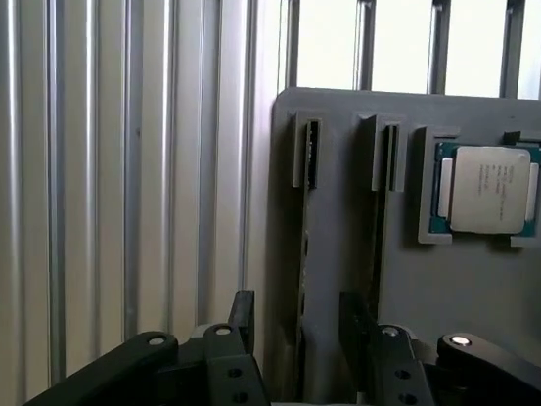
Camera-to-surface at (520, 377) range, in mm?
Answer: The surface at (520, 377) sits 84 mm from the camera.
Give an estimate of the distance between the surface at (263, 37) and the surface at (353, 148). In mm, please.
Answer: As the crow flies, the surface at (263, 37) to the surface at (353, 148) is 75 mm.
Is the surface at (122, 123) out past 500 mm from the camera? Reply YES or NO.
Answer: NO
Estimate the real-world distance between the surface at (385, 276) and the surface at (426, 339). In mm, please.
Answer: The segment joining the surface at (385, 276) and the surface at (426, 339) has a length of 42 mm.
Find the real distance, not the image one, between the surface at (520, 377) and the surface at (122, 123). In mm, please.
Answer: The surface at (520, 377) and the surface at (122, 123) are 195 mm apart.
I want to know how far the surface at (284, 396) is from the camera. In mm, please.
Answer: The surface at (284, 396) has a depth from the camera of 212 mm.
